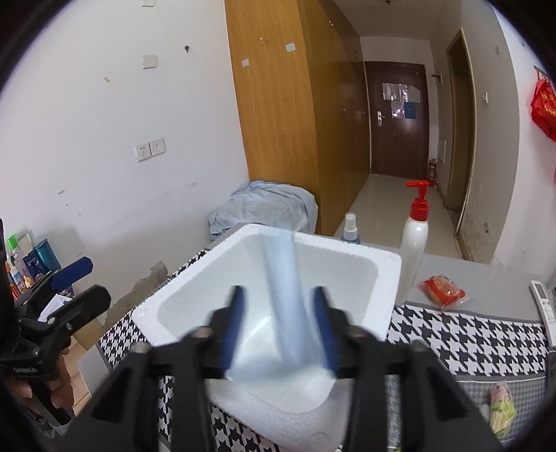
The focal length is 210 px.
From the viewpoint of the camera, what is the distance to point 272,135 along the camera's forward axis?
135.3 centimetres

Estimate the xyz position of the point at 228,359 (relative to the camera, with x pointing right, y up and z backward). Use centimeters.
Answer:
(-1.9, -4.7, -7.1)

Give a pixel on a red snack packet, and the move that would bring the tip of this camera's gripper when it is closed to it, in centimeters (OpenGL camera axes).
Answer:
[443, 286], offset (28.5, -5.0, -15.0)

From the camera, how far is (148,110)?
82.1 cm

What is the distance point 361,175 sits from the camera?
2.68 m

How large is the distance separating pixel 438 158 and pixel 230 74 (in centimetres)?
316.6

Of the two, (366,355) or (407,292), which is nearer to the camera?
(366,355)

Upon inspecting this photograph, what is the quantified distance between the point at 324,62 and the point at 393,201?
186.2 centimetres

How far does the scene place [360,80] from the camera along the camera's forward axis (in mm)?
2271

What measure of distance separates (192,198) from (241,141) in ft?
1.96

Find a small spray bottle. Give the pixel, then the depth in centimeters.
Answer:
[350,228], 32.4 centimeters

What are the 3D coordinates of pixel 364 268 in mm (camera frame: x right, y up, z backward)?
(76, -28, -177)

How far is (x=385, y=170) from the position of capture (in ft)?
10.67

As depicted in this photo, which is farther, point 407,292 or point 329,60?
point 329,60

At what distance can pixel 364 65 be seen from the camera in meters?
2.44

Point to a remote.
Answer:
(546, 307)

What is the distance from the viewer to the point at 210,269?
0.20 metres

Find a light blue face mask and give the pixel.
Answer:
[285, 298]

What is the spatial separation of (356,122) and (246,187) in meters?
1.62

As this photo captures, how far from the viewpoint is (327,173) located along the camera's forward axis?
1494 mm

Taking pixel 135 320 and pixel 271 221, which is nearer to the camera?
pixel 135 320

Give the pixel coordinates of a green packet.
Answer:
(500,403)
